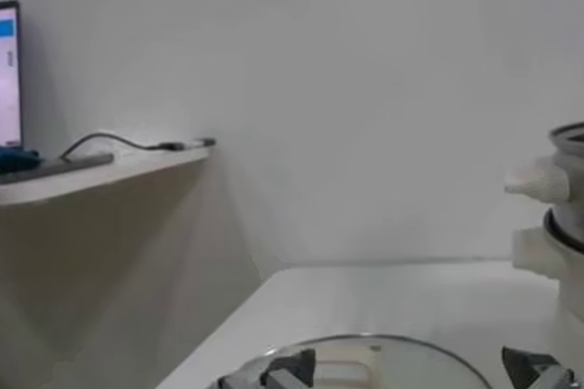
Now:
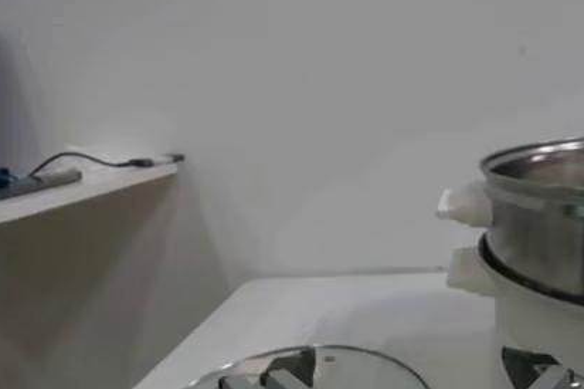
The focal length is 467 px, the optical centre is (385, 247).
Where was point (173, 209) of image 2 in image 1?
[202, 195]
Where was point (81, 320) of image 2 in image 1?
[107, 309]
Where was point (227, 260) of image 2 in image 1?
[257, 248]
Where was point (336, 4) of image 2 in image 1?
out of view
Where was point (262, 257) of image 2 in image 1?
[293, 245]
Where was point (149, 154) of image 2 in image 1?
[180, 137]
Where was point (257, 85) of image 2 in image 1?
[291, 66]
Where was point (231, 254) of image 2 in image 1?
[261, 242]
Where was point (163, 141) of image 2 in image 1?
[193, 125]
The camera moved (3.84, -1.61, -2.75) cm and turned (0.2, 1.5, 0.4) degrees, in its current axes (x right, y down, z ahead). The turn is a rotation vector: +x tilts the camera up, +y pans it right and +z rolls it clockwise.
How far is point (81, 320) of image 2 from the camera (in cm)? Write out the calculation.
In image 1: (107, 309)
Lens distortion: small
Without the rotation = (107, 309) rotated by (-0.2, -1.5, -0.4) degrees = (90, 314)
Parallax in x = 90 - 81 = 9 px, too small to triangulate
Depth ≈ 89.2 cm
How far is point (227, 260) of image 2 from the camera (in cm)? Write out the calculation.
In image 1: (257, 248)
Lens distortion: small
Without the rotation = (257, 248) rotated by (-0.2, -1.5, -0.4) degrees = (244, 251)
Parallax in x = 244 - 227 = 17 px
Pixels from centre = 244 - 385 = -141 px
Depth = (focal length · move right - pixels from centre · move ahead) / parallax = (467 · 3.84 - (-141) · (-2.75)) / 17 = (1793.28 - 387.75) / 17 = 1405.53 / 17 = 82.7 cm
